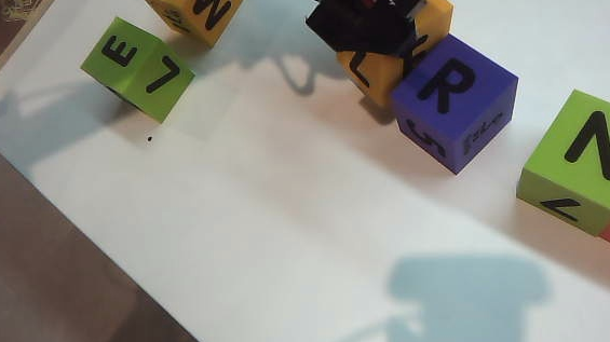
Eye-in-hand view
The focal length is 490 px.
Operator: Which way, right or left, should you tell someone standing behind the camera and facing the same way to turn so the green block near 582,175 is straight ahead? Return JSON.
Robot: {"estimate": "right"}
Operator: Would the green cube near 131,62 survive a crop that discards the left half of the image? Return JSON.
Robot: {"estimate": "no"}
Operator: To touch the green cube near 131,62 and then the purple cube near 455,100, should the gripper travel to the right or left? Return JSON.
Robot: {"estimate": "right"}
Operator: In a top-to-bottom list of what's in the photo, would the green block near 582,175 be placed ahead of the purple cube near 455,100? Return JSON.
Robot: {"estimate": "no"}
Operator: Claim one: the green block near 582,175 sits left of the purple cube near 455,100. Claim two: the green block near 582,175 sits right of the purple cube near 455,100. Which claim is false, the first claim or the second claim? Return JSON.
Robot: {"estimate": "the first claim"}
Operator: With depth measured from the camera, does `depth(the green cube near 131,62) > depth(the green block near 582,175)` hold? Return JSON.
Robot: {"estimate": "yes"}
